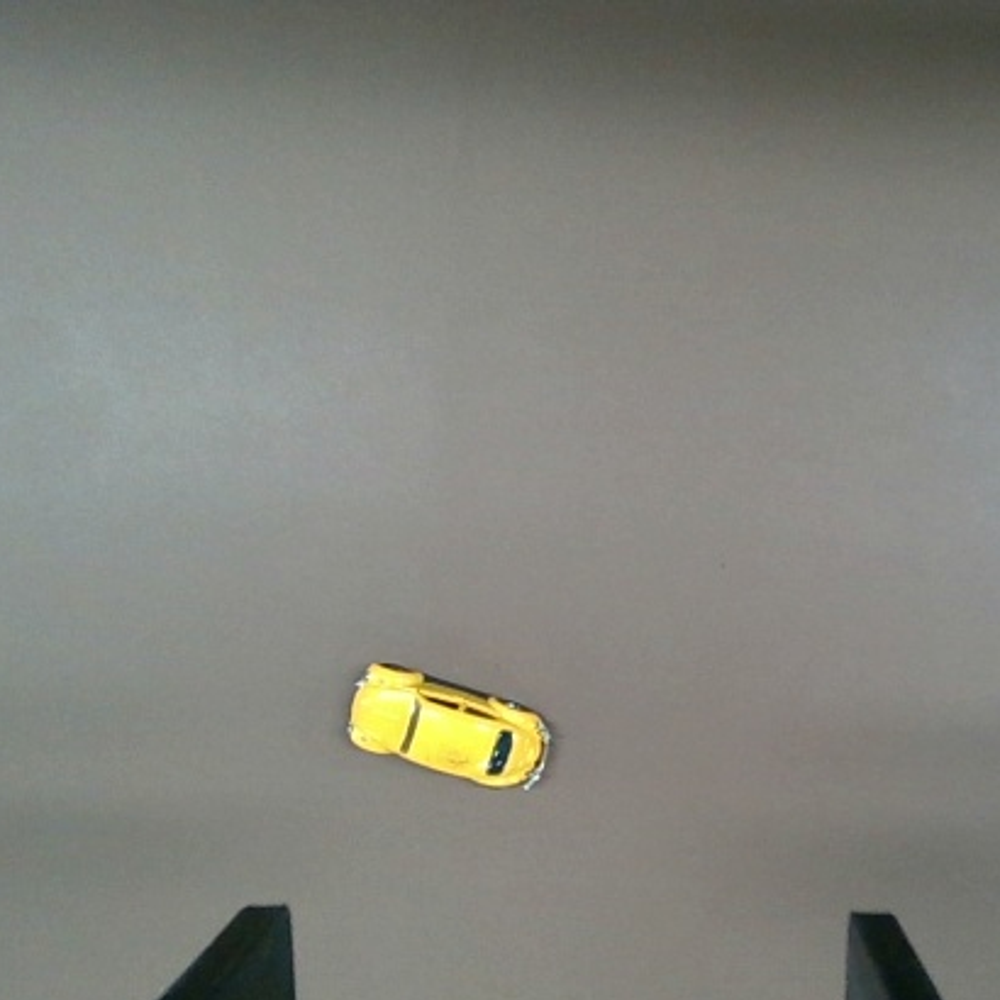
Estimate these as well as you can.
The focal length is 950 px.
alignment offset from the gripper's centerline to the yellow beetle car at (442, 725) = left: 9.1 cm, down: 5.1 cm
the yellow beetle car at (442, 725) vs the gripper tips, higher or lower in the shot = higher
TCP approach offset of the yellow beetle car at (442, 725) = 33.3 cm
